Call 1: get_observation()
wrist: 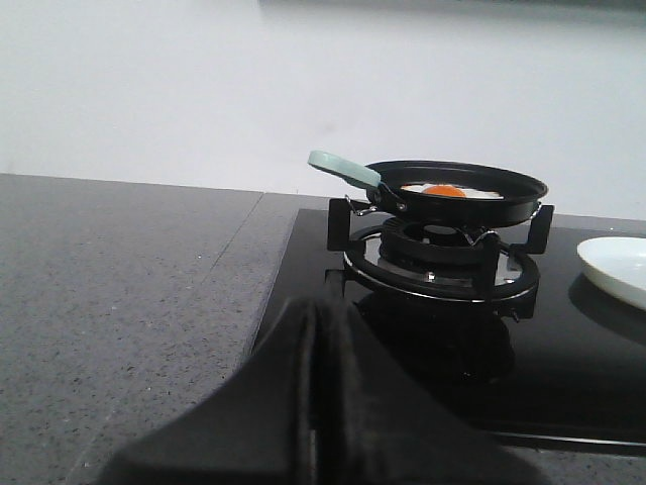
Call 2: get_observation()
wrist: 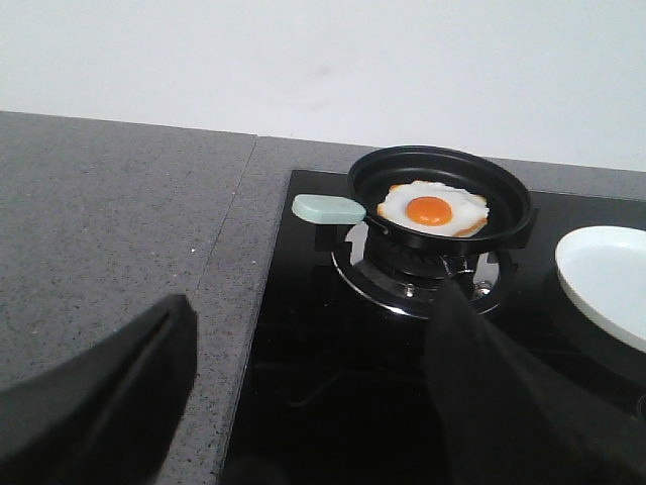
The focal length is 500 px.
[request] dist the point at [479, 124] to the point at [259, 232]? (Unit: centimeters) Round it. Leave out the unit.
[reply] 36
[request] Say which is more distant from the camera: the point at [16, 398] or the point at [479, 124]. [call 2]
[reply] point at [479, 124]
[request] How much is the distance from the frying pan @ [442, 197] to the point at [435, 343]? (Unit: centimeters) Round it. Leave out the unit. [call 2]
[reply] 35
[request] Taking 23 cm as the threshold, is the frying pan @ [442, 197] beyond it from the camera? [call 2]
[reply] yep
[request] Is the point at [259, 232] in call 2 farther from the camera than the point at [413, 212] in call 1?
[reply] yep
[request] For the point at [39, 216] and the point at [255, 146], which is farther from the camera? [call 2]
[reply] point at [255, 146]
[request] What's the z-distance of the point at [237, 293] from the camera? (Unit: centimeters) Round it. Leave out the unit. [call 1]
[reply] 40
